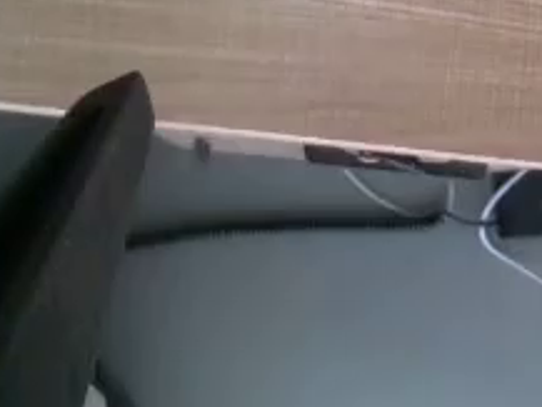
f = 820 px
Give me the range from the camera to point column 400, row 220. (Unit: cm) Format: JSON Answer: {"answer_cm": 104.3}
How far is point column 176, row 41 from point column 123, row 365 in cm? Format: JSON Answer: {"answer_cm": 74.1}
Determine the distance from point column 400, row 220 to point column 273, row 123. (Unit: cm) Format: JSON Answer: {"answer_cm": 69.8}
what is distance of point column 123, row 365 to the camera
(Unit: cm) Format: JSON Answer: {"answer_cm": 104.2}
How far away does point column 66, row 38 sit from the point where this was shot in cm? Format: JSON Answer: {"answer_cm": 35.4}
